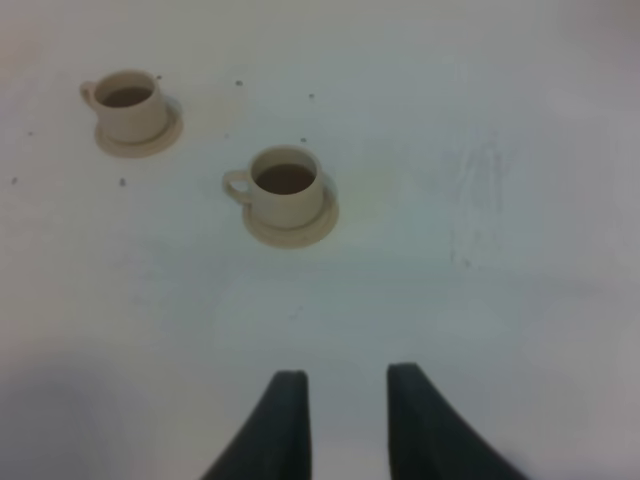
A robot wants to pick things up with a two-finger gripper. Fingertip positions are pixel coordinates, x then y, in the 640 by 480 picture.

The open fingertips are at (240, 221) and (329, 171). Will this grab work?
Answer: Yes

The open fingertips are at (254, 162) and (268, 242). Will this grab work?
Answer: Yes

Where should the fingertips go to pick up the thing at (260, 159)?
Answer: [[239, 210], [331, 183]]

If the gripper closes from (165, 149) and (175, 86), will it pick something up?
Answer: No

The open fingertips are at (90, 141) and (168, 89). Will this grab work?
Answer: Yes

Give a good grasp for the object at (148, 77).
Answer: [[86, 126], [177, 103]]

